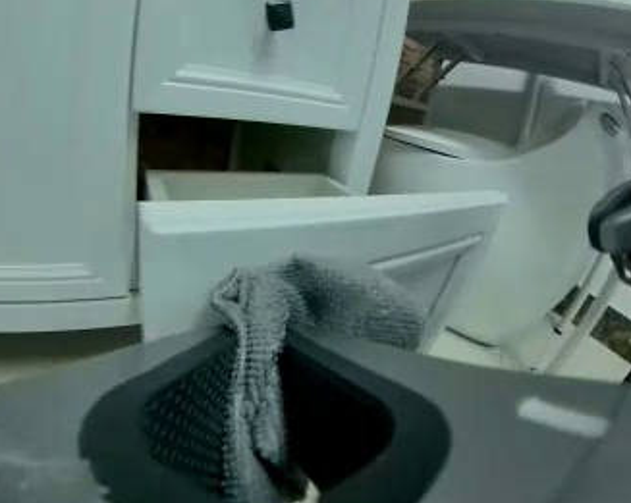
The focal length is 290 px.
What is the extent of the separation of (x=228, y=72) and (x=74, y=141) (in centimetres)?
16.7

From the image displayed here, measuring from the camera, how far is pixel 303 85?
298mm

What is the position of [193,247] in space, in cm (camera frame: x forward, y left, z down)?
(10.2, 4.4, 0.0)

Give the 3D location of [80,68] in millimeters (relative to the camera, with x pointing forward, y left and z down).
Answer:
(158, 193, -146)

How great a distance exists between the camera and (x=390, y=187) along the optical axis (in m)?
0.72

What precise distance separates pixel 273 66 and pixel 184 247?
25.5cm

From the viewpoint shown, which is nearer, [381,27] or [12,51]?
[12,51]

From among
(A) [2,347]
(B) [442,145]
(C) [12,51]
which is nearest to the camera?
(C) [12,51]

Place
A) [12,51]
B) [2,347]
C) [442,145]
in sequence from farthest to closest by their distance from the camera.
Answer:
[442,145]
[2,347]
[12,51]

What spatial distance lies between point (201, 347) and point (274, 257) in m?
0.05

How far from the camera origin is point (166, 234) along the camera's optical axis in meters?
0.09

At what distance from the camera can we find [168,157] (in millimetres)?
648

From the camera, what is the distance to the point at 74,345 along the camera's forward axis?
37.1 centimetres

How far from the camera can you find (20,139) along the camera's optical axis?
0.517ft

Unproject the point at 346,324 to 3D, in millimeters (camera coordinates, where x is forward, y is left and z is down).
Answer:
(132, -14, 32)

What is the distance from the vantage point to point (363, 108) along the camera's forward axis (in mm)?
368

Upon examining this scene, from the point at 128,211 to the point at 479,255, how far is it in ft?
1.13

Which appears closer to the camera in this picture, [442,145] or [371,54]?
[371,54]

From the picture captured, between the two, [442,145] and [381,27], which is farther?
[442,145]

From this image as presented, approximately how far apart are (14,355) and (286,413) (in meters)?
0.50

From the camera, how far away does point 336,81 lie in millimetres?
322

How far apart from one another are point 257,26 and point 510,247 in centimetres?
63.5

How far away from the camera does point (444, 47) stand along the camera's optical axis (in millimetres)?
769
